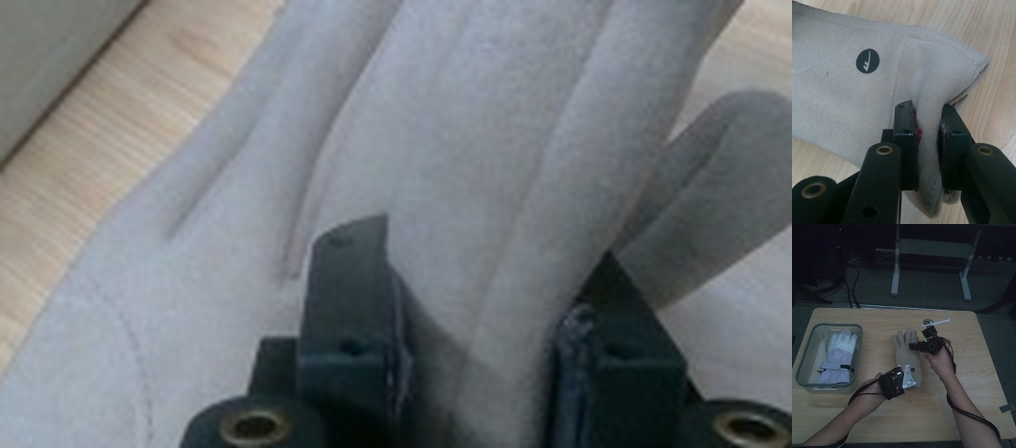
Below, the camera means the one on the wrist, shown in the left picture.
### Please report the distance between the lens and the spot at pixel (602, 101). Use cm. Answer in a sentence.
The z-distance from the camera to the spot at pixel (602, 101) is 8.2 cm.

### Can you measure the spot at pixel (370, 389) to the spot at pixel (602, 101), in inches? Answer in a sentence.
The vector from the spot at pixel (370, 389) to the spot at pixel (602, 101) has a length of 1.3 in.

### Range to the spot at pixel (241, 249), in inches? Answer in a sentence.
The spot at pixel (241, 249) sits 5.4 in from the camera.

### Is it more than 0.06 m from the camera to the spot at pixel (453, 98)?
yes

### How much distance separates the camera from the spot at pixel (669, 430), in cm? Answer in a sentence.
Looking through the camera, the spot at pixel (669, 430) is about 7.5 cm away.

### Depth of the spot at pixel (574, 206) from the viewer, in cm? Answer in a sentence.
Looking through the camera, the spot at pixel (574, 206) is about 8.4 cm away.

